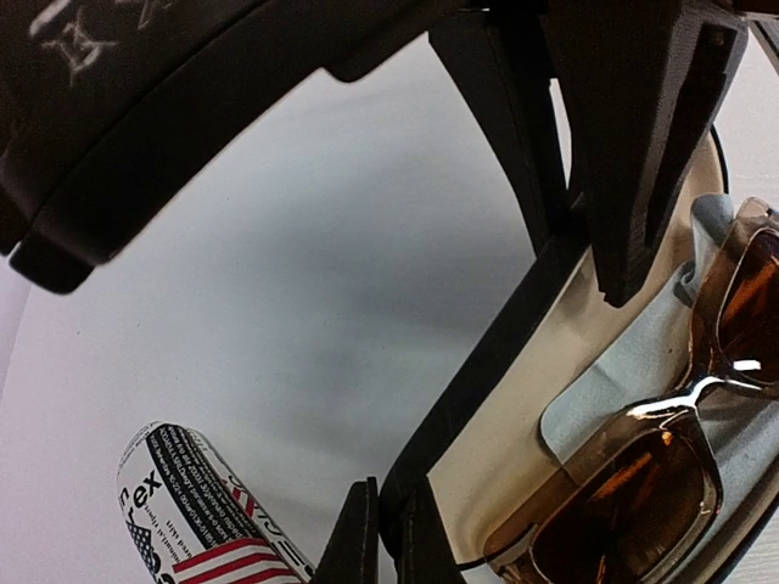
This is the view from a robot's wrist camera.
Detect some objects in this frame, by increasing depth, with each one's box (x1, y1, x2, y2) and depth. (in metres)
brown sunglasses: [484, 198, 779, 584]; 0.084 m
light blue cleaning cloth: [540, 195, 779, 550]; 0.100 m
white cylindrical can: [117, 422, 314, 584]; 0.142 m

